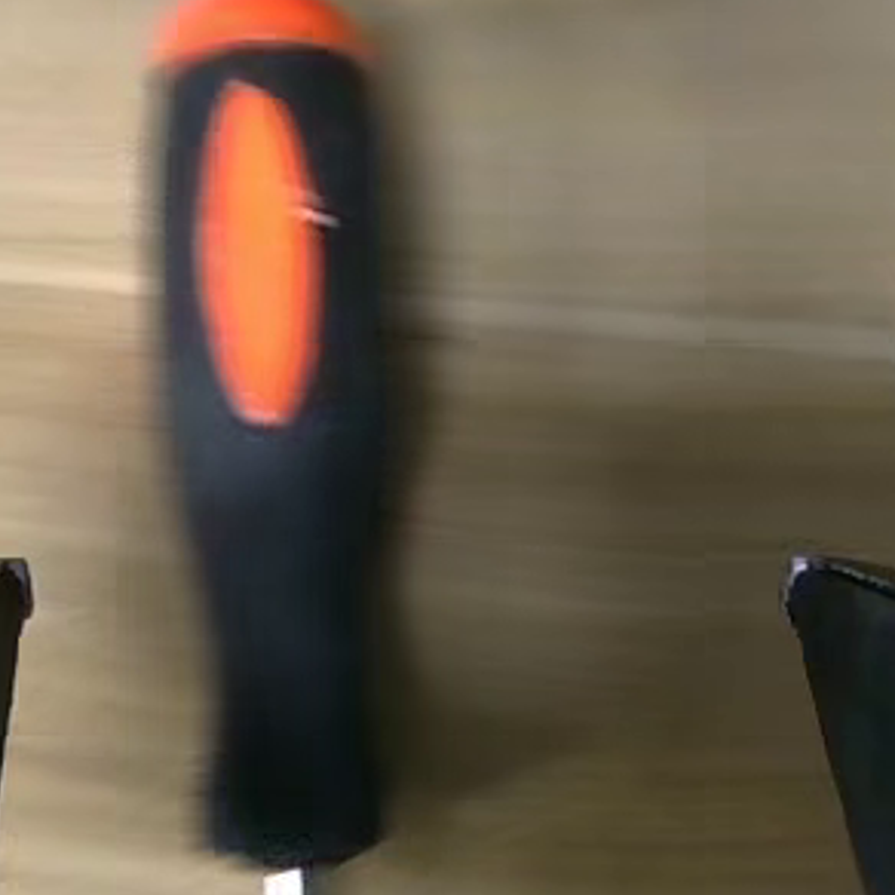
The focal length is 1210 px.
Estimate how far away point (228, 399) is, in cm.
12.6
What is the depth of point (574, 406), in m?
0.138
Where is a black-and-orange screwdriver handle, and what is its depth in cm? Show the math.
Pixel: (274, 381)
Endpoints: (172, 427), (384, 420)
Apparent size = √((384 - 172)² + (427 - 420)²) = 212 px
True size ≈ 2.3 cm
Depth = focal length · true size / apparent size = 1210 · 2.3 / 212 = 13.1 cm
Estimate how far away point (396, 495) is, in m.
0.138
